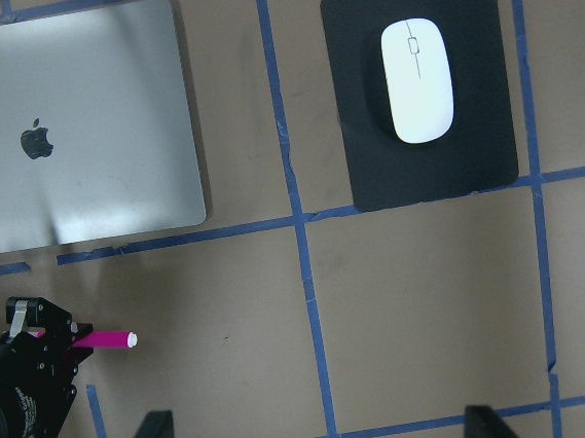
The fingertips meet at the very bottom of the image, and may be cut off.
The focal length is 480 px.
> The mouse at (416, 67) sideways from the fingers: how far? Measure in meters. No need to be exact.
0.11 right
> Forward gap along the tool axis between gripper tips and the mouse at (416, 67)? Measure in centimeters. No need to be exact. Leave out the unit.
29
